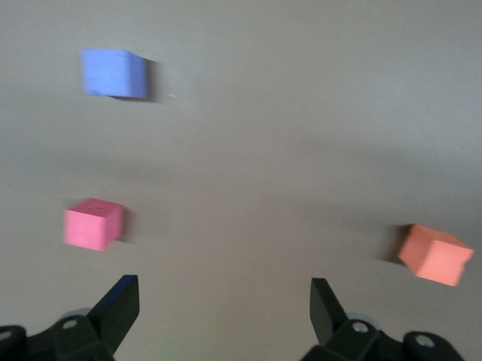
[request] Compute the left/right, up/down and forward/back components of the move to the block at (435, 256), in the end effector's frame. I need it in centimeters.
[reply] Right: 29 cm, then down: 7 cm, then forward: 25 cm
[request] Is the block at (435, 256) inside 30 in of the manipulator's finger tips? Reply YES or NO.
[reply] YES
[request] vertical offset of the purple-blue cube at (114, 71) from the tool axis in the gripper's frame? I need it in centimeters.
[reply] Up: 19 cm
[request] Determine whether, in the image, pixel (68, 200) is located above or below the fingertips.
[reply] Above
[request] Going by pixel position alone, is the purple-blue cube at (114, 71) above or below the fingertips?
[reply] Above
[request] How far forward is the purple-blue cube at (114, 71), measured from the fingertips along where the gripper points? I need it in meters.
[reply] About 0.24 m
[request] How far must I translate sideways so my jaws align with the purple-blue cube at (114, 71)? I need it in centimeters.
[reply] Left: 16 cm
